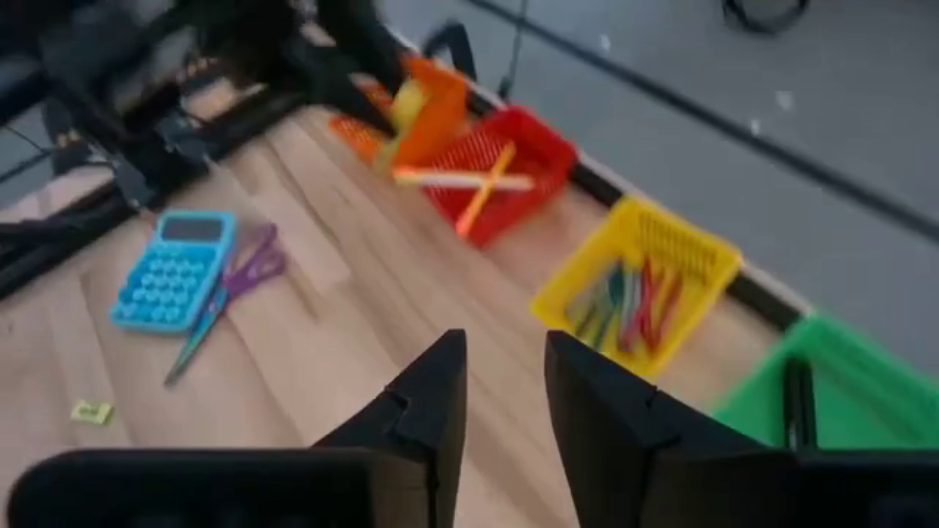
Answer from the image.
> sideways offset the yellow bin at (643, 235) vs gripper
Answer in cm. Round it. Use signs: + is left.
-16
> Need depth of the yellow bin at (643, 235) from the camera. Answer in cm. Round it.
46
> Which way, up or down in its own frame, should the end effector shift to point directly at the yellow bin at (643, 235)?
down
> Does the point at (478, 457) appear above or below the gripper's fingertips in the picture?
below
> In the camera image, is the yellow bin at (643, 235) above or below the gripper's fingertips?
above
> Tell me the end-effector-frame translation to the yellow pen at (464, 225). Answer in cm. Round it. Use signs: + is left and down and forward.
[1, 7, 34]
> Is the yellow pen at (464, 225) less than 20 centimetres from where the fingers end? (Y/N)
N
